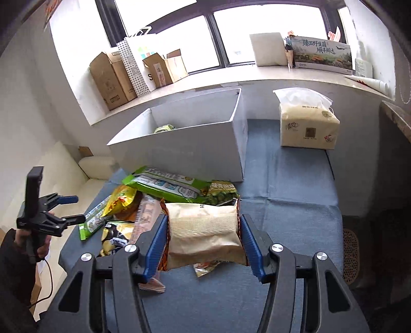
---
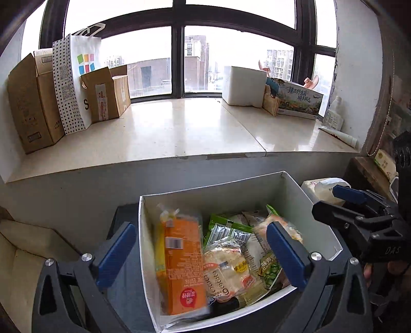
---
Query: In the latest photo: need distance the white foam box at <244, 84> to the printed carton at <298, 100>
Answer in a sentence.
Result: I get 0.260 metres.
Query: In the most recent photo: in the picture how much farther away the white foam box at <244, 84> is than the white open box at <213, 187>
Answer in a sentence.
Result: My estimate is 0.291 metres.
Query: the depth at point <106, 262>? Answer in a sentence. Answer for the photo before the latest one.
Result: It's roughly 0.065 metres from the lens.
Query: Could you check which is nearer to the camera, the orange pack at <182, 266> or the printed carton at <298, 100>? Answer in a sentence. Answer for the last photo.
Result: The orange pack is closer.
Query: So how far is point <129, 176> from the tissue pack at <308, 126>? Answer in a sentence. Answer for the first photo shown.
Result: I'd say 0.367 metres.
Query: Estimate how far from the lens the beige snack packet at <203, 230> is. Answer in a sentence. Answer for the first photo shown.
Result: It's 0.108 metres away.
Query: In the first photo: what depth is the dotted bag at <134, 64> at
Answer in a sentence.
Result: It's roughly 0.655 metres from the lens.
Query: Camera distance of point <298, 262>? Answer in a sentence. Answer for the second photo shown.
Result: I'd say 0.065 metres.
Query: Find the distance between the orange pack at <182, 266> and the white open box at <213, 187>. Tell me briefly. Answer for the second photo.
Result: 0.139 metres
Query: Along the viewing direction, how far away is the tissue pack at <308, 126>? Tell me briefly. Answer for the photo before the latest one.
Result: Maybe 0.254 metres.
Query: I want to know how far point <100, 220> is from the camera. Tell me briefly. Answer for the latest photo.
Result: 0.394 metres from the camera.
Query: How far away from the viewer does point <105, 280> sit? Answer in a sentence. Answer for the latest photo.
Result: Point <105, 280> sits about 0.060 metres away.
